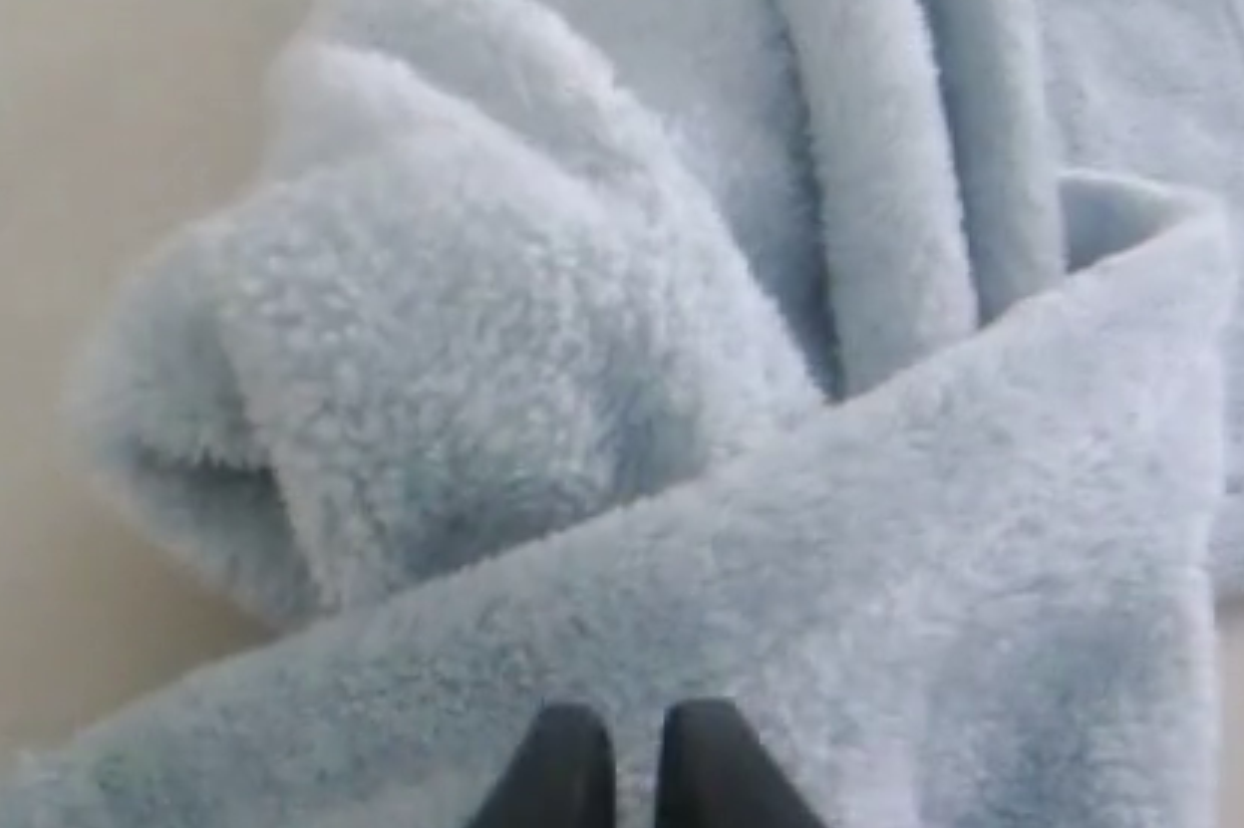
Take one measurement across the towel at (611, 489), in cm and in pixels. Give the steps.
Actual span ~ 13.9 cm
Edge pixels: (109, 321), (1215, 692)
Span in pixels = sqrt((1215 - 109)**2 + (692 - 321)**2) = 1167 px
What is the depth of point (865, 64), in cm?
19.6
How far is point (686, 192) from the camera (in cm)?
16.8
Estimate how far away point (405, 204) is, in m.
0.147
